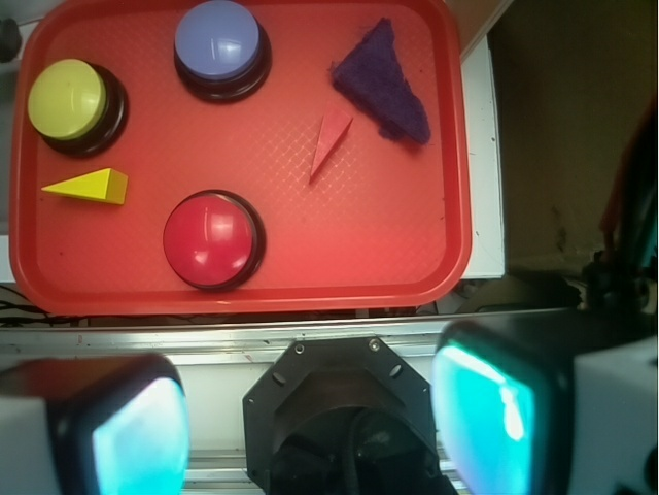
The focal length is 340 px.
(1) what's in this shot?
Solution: A red tray holding three domed push buttons, two small wedge-shaped pieces and a dark purple cloth, with gripper hardware in the foreground.
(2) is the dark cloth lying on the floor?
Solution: No, it's on the tray.
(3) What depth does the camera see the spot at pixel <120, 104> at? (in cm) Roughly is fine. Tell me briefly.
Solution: Somewhere near 28 centimetres.
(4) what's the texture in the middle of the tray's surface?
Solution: A fine embossed crosshatch pattern.
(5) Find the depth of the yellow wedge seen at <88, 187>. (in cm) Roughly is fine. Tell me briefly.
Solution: Depth: 27 centimetres.
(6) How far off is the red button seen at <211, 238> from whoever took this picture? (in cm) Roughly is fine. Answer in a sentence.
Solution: The depth is 26 centimetres.
